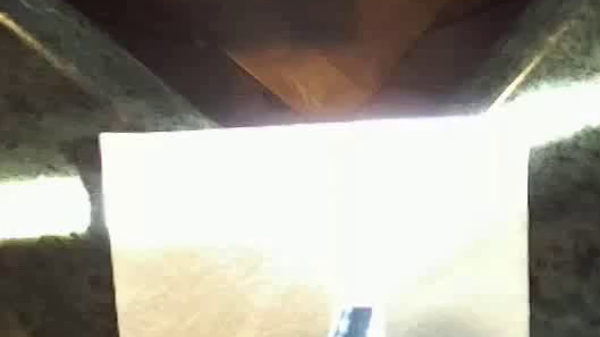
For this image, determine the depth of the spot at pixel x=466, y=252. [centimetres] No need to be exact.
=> 32 cm
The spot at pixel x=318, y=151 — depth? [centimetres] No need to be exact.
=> 32 cm
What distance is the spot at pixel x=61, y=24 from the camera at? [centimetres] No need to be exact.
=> 32 cm
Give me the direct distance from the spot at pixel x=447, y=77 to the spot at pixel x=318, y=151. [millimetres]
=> 60 mm
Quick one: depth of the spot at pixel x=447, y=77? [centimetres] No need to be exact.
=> 33 cm
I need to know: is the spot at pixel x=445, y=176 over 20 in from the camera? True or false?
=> false
